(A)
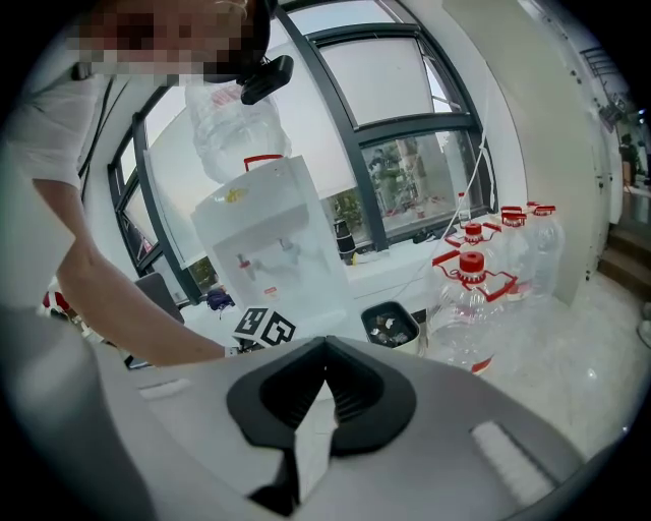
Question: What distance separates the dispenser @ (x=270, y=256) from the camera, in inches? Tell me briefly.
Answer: It's about 13.8in away.

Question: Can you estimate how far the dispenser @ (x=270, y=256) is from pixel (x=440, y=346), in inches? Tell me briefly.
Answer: Roughly 21.7in.

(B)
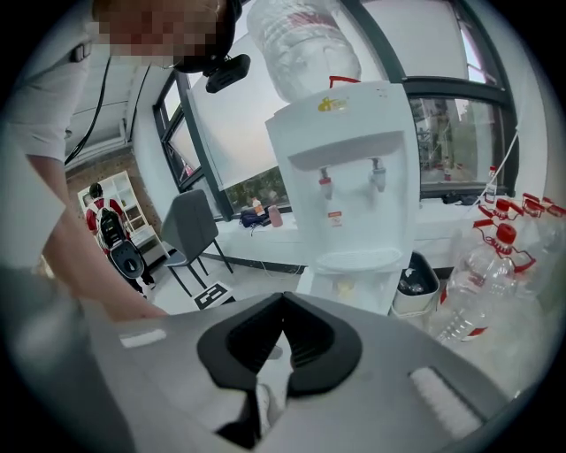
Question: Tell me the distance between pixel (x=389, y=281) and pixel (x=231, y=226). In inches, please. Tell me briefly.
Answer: They're about 50.3in apart.

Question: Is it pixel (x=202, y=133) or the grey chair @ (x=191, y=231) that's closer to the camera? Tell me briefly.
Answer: The grey chair @ (x=191, y=231) is in front.

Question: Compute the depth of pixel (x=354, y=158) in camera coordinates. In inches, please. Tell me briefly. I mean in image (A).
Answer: Around 28.4in.

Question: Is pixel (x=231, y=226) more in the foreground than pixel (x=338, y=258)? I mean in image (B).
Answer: no

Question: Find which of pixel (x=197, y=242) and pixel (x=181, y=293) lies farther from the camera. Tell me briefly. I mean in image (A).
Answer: Probably pixel (x=181, y=293).

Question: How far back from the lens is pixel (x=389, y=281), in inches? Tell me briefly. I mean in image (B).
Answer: I'd say 14.6in.

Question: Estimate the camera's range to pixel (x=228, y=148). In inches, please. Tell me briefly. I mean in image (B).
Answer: 43.9in, roughly.

